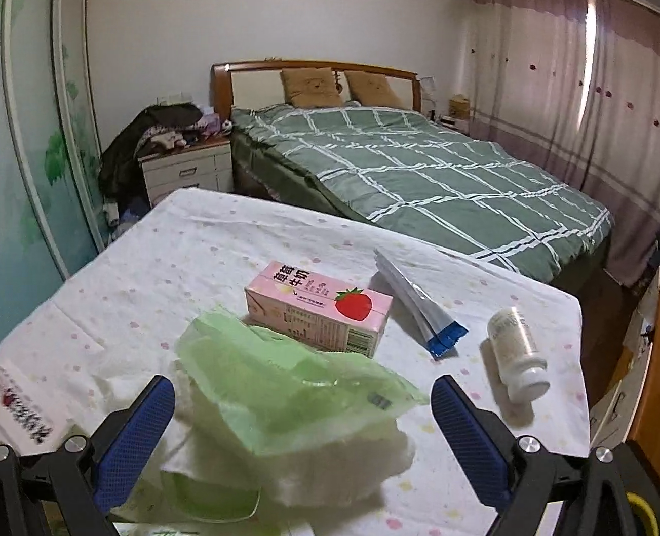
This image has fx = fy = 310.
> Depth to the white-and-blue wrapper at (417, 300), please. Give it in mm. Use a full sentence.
Seen from the camera, the white-and-blue wrapper at (417, 300) lies at a depth of 284 millimeters.
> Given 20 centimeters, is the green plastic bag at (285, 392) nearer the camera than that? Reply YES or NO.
YES
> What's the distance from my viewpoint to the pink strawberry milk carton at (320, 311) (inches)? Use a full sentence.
Looking through the camera, the pink strawberry milk carton at (320, 311) is about 9.8 inches away.
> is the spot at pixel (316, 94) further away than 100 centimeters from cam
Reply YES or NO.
YES
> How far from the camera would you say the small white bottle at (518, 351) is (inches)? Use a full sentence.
Along the camera's viewing axis, the small white bottle at (518, 351) is 8.8 inches out.
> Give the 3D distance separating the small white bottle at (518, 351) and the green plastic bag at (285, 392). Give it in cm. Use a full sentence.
As the crow flies, the small white bottle at (518, 351) to the green plastic bag at (285, 392) is 21.3 centimeters.
